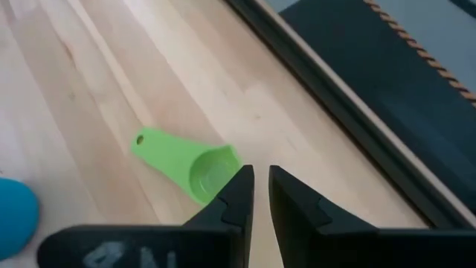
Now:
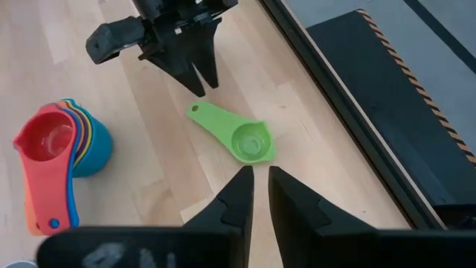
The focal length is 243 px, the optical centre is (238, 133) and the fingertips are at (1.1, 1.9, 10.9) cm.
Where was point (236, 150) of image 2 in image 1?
[198, 191]
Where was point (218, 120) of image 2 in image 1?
[170, 153]
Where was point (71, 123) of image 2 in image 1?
out of view
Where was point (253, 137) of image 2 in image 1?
[218, 168]
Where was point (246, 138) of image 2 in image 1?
[209, 170]
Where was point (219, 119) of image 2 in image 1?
[172, 150]
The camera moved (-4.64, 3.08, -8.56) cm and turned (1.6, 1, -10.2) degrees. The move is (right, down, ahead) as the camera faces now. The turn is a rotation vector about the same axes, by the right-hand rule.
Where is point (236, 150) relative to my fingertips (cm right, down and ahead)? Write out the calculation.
Match in image 1: (198, 191)
Lens distortion: small
Corrected for the turn = (198, 191) rotated by (-1.6, -1, 10.2) degrees = (183, 190)
Parallax in x = 183 - 236 = -53 px
Pixels from centre = 183 - 238 = -55 px
Depth = (focal length * move right - pixels from centre * move ahead) / parallax = (243 * (-4.64) - (-55) * (-8.56)) / (-53) = (-1127.52 - 470.8) / (-53) = -1598.32 / (-53) = 30.2 cm
Right of the camera = (x - centre x) * depth / focal length = (236 - 238) * 30.2 / 243 = -0.2 cm
Down from the camera = (y - centre y) * depth / focal length = (150 - 133) * 30.2 / 243 = 2.1 cm
From the fingertips = (right, down, depth) - fingertips = (-0.2, 2.1, 30.2) - (1.1, 1.9, 10.9) = (-1.3, 0.2, 19.3) cm
Is that point where the fingertips would close? no
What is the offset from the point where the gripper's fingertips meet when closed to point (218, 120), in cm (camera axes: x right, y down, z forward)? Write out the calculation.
Match in image 1: (170, 153)
Lens distortion: small
Corrected for the turn = (170, 153) rotated by (-1.6, -1, 10.2) degrees = (162, 147)
Parallax in x = 162 - 218 = -56 px
Pixels from centre = 162 - 238 = -76 px
Depth = (focal length * move right - pixels from centre * move ahead) / parallax = (243 * (-4.64) - (-76) * (-8.56)) / (-56) = (-1127.52 - 650.56) / (-56) = -1778.08 / (-56) = 31.8 cm
Right of the camera = (x - centre x) * depth / focal length = (218 - 238) * 31.8 / 243 = -2.6 cm
Down from the camera = (y - centre y) * depth / focal length = (120 - 133) * 31.8 / 243 = -1.7 cm
From the fingertips = (right, down, depth) - fingertips = (-2.6, -1.7, 31.8) - (1.1, 1.9, 10.9) = (-3.7, -3.6, 20.9) cm
Is that point where the fingertips would close? no
